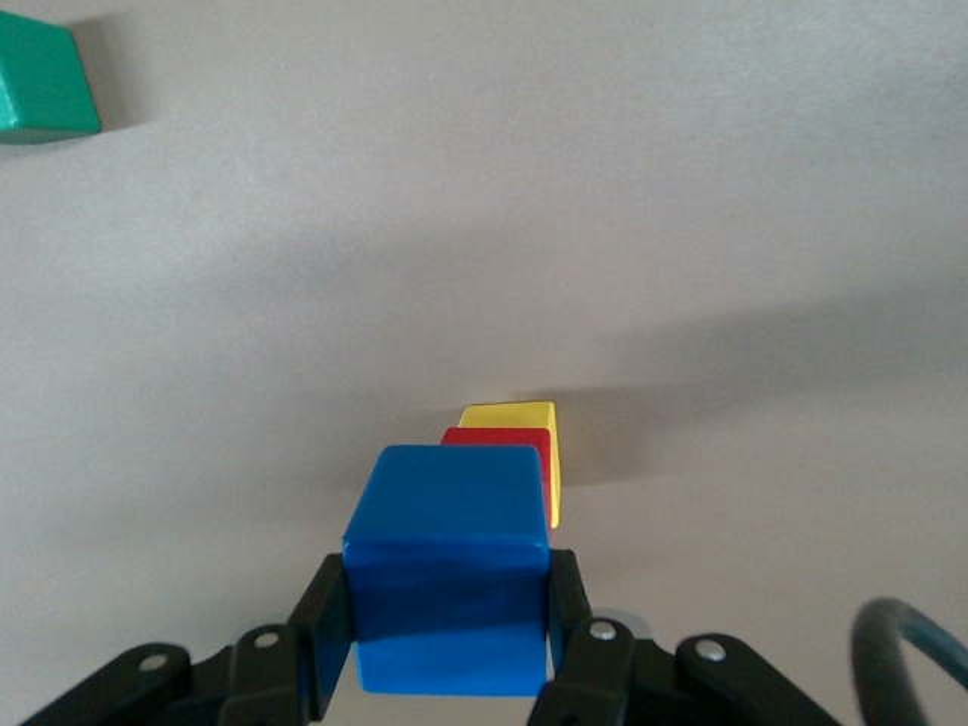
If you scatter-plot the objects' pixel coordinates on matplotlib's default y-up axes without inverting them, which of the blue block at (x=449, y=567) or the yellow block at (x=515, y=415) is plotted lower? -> the yellow block
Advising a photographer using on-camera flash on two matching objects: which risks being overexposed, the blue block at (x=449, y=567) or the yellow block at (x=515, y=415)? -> the blue block
